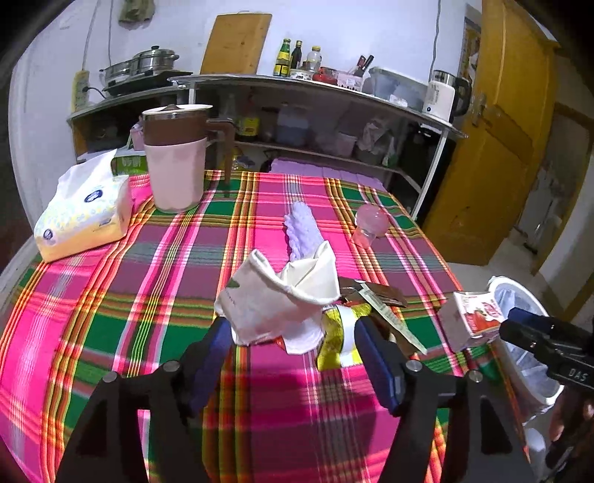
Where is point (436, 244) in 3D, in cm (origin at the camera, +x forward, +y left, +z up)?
(108.9, -78.6, 8.7)

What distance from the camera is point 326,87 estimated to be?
61.2 cm

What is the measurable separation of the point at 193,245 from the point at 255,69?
1.15 m

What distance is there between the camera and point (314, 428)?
11.8 cm

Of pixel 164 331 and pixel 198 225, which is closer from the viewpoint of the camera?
pixel 164 331

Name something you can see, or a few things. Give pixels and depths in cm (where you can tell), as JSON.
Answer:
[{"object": "crushed white paper cup", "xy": [271, 301], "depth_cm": 11.1}, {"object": "clear pink cup", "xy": [369, 223]}, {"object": "plaid tablecloth", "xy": [111, 297], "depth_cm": 15.7}, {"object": "yellow wrapper", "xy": [334, 334], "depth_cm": 15.7}, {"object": "tissue pack", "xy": [81, 219]}, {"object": "pink jug", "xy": [174, 160], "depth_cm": 21.9}]

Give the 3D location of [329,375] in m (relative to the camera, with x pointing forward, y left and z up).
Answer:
(0.149, -0.025, -0.083)

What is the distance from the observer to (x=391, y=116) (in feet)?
2.75

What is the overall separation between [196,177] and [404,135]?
1.23 m

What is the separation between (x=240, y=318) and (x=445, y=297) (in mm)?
234

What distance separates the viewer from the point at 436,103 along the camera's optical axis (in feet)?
1.97

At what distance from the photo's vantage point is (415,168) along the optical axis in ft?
3.28

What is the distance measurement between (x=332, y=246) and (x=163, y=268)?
0.606 ft

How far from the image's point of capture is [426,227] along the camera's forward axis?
102.0 cm

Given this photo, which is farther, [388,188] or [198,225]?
[388,188]

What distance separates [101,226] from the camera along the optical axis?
18.1 centimetres

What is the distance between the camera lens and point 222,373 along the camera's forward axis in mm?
137

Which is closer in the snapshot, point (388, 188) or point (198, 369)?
point (198, 369)
